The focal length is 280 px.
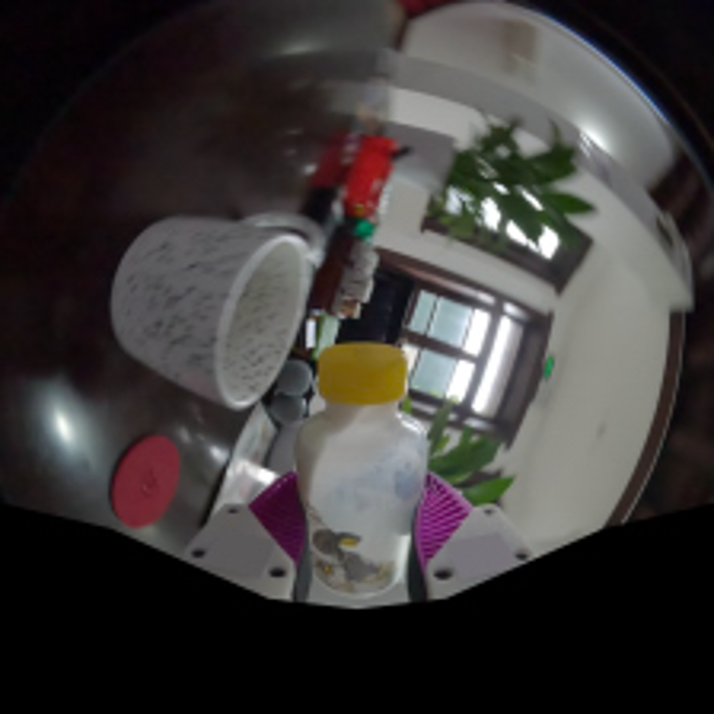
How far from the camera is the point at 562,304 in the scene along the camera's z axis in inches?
119.50

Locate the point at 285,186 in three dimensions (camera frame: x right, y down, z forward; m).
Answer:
(-0.070, -0.163, 0.226)

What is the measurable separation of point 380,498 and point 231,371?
0.112m

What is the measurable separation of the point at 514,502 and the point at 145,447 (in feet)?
13.204

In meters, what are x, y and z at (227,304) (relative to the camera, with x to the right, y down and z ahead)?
(-0.046, -0.018, 0.090)

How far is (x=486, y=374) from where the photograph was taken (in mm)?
3581

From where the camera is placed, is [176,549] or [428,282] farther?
[428,282]

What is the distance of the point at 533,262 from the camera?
117.63 inches

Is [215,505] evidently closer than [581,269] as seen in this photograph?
Yes

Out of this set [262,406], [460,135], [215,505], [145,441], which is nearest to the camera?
[145,441]

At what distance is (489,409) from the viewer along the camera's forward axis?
3.627m

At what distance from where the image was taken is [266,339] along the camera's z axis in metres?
0.172

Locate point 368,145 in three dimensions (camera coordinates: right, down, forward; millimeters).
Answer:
(17, -349, 363)

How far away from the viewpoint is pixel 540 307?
3100mm

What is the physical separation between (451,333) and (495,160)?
10.861ft

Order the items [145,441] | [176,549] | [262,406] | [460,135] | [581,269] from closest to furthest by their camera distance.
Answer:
[145,441] < [176,549] < [262,406] < [460,135] < [581,269]

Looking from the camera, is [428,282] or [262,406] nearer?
[262,406]

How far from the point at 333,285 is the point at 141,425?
36.1cm

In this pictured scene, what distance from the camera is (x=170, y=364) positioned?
0.102 metres

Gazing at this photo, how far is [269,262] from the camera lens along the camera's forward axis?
6.13 inches

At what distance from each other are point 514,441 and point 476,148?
3.711 m

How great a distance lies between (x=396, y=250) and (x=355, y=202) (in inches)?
120.46

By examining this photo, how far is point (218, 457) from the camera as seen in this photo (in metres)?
0.274
